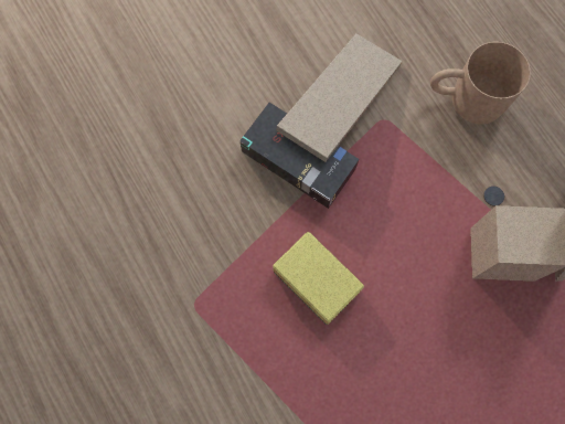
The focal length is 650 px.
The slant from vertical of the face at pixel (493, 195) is 90°.
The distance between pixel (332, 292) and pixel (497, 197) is 240 millimeters.
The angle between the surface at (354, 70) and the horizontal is 14°.
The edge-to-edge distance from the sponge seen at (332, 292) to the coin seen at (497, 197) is 189 millimeters.
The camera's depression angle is 74°.
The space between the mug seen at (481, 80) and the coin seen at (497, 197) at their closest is 82 millimeters.
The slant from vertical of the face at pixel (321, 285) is 90°.
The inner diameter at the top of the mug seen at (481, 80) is 71 millimeters.
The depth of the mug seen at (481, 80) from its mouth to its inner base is 75 millimeters.
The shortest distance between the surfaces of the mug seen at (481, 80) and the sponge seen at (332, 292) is 236 millimeters.
